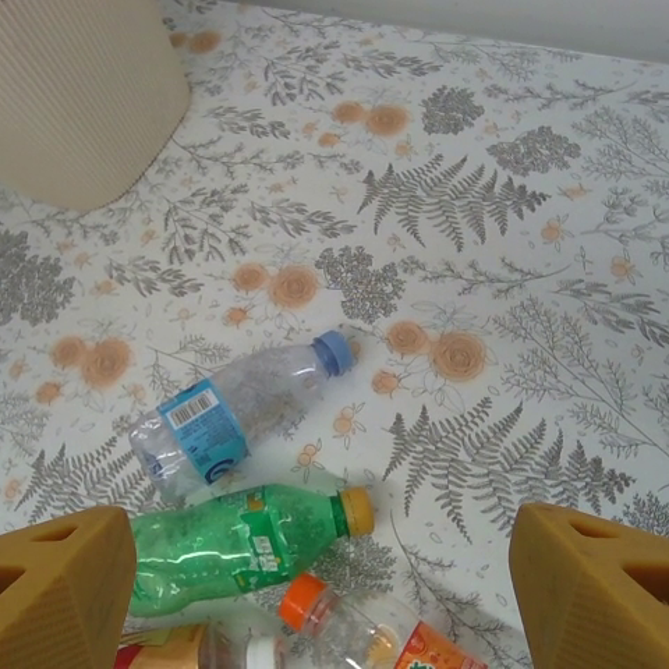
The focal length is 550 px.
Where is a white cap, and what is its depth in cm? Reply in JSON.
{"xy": [266, 651], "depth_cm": 31.1}
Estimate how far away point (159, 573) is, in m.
0.327
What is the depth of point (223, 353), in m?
0.449
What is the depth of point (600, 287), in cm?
40.7
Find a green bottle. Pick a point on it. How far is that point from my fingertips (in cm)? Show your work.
Where the fingertips would meet: pixel (322, 533), depth ≈ 9.4 cm
Green bottle: pixel (251, 540), depth ≈ 32.5 cm
Ahead = object depth − fingertip depth = 32.5 − 9.4 = 23.1 cm
Right of the fingertips ≈ -4.1 cm
Down from the fingertips ≈ 8.9 cm
Total distance = √(ahead² + right² + down²) = √(23.1² + (-4.1)² + 8.9²) = 25.1 cm
